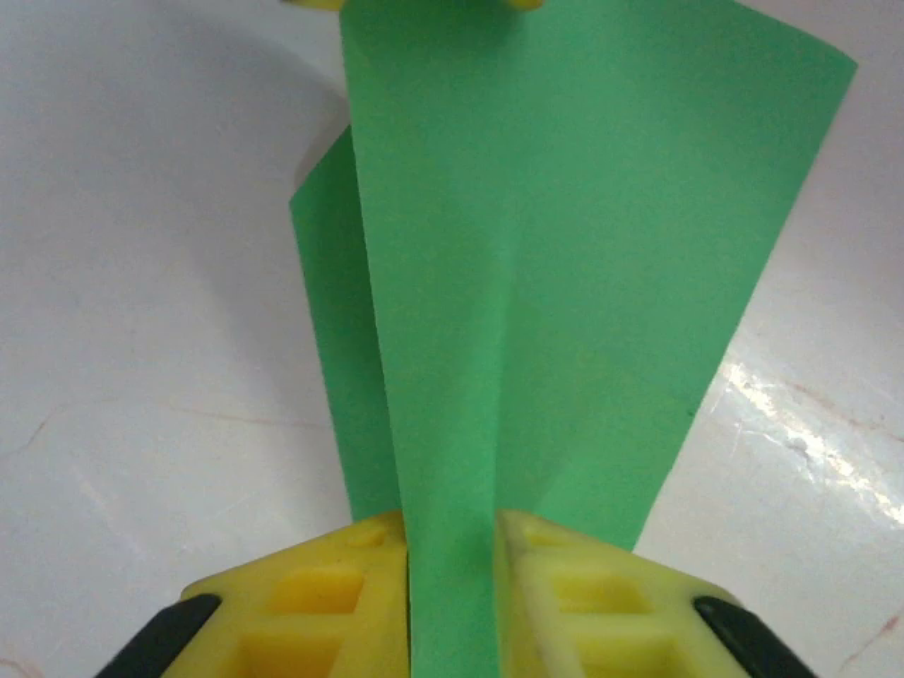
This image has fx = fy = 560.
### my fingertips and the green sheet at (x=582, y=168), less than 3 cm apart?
no

